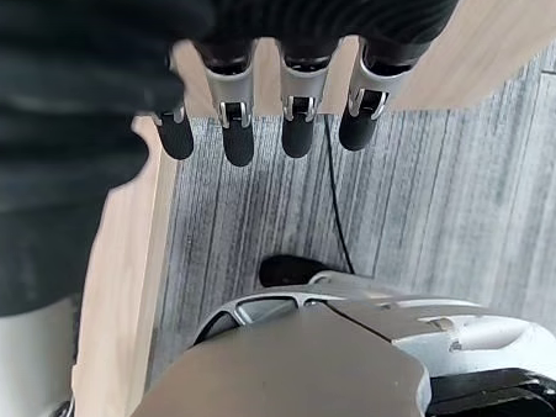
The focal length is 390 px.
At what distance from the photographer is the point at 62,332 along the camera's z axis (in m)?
0.061

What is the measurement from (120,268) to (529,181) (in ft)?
1.941

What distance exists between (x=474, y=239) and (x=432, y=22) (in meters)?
0.577

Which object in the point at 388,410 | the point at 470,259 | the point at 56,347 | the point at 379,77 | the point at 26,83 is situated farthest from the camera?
the point at 470,259

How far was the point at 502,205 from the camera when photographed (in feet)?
1.982

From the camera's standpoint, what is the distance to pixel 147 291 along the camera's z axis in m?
0.552

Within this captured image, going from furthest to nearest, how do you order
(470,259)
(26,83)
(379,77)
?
(470,259)
(379,77)
(26,83)

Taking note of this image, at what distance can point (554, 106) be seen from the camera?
1.980ft

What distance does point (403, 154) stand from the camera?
0.609 meters

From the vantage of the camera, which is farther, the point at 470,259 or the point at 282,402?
the point at 470,259

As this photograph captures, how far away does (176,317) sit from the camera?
61.1cm

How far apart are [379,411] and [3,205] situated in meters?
0.091

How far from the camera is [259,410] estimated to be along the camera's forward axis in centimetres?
9.5

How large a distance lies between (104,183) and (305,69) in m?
0.097

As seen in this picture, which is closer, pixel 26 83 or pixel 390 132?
pixel 26 83

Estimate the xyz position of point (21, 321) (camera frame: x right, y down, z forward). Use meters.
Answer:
(-0.038, 0.017, 0.053)

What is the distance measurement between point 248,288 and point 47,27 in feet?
1.936

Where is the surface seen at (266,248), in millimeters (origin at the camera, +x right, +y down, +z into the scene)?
(-18, 63, 612)

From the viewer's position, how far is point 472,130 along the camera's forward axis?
1.988 ft

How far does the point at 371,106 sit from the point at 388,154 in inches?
18.51

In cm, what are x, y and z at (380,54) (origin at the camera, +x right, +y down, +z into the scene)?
(2.6, -4.0, 11.1)

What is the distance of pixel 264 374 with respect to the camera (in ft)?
0.355

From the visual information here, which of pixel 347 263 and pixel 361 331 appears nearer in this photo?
pixel 361 331
